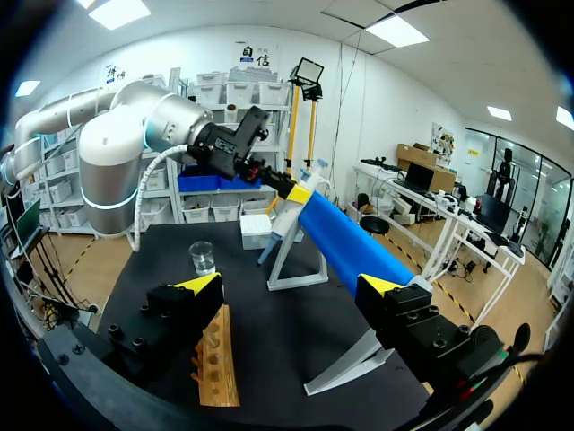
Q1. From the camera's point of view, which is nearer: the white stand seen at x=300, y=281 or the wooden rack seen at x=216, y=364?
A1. The wooden rack

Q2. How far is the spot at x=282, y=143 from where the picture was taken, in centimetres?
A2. 212.4cm

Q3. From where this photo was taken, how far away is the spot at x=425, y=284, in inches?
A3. 5.0in

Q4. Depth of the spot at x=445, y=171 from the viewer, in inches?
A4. 93.7in

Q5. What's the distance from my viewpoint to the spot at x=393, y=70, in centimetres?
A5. 220.4cm

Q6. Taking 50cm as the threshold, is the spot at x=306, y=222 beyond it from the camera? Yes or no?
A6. No

